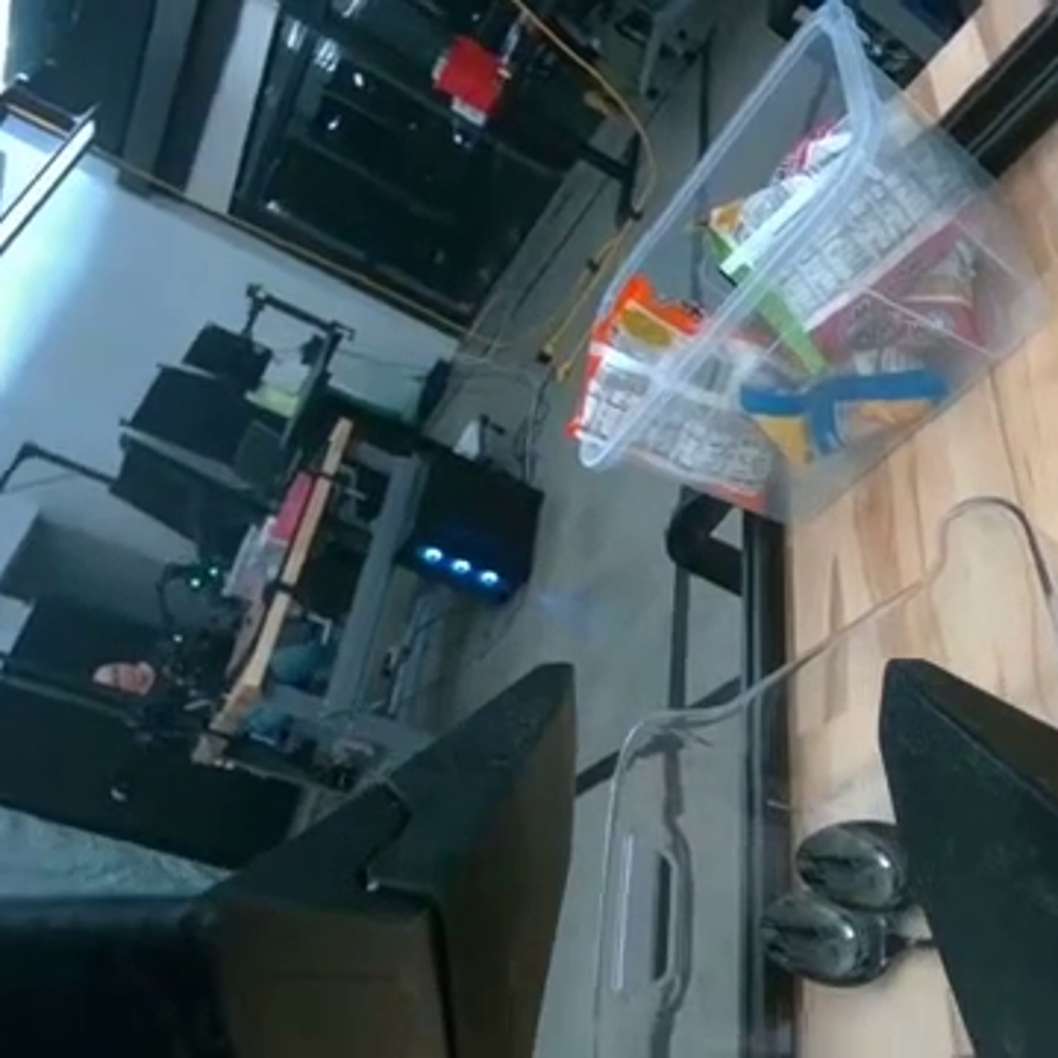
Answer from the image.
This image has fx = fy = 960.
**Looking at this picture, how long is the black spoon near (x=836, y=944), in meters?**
Maybe 0.063 meters.

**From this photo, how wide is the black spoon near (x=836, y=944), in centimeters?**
3.5 centimeters, roughly.

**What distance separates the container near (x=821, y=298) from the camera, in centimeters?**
I'd say 49.0 centimeters.

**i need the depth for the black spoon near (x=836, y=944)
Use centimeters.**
About 41.2 centimeters from the camera.

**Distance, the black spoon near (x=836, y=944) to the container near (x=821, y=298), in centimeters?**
Around 31.0 centimeters, point to point.

